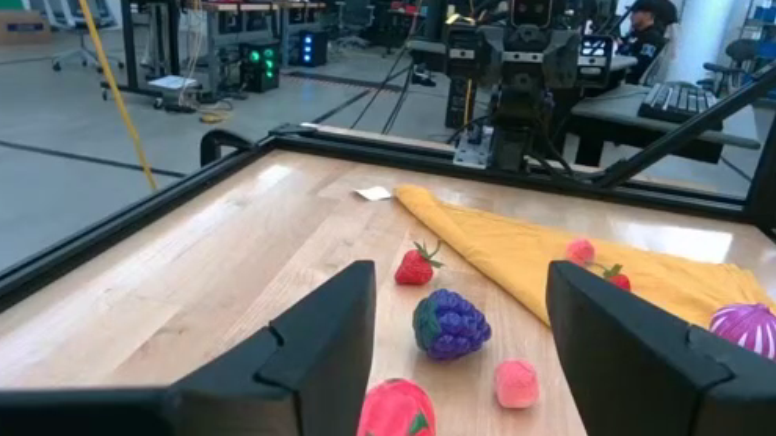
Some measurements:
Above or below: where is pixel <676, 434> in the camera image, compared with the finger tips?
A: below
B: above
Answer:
A
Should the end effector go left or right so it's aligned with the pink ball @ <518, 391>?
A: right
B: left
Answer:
A
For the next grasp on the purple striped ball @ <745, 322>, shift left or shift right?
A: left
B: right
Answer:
B
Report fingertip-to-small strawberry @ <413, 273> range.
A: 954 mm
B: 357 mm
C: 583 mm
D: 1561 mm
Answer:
B
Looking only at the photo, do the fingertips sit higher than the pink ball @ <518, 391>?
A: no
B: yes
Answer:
B
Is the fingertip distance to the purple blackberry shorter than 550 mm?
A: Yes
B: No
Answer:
A
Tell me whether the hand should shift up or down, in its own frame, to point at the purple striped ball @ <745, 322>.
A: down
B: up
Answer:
A
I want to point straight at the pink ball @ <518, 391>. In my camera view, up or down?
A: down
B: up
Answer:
A
